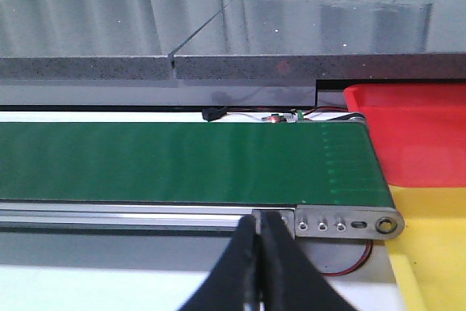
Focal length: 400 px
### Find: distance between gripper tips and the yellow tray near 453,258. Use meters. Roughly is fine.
Approximately 0.29m

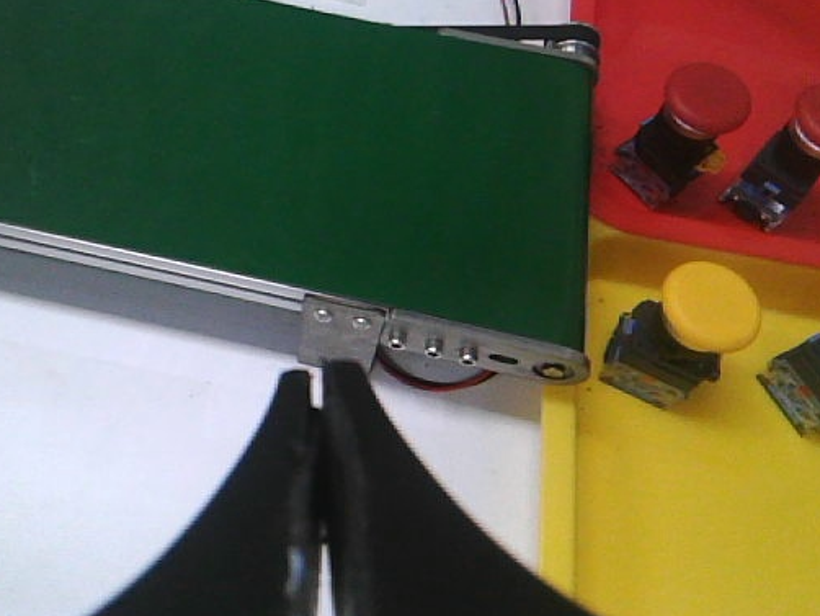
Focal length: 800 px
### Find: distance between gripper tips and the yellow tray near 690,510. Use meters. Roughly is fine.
Approximately 0.30m

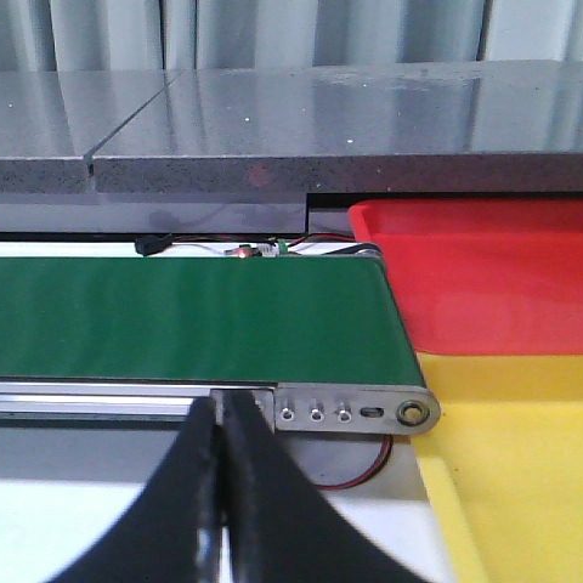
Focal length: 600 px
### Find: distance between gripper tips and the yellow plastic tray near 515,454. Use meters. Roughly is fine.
Approximately 0.29m

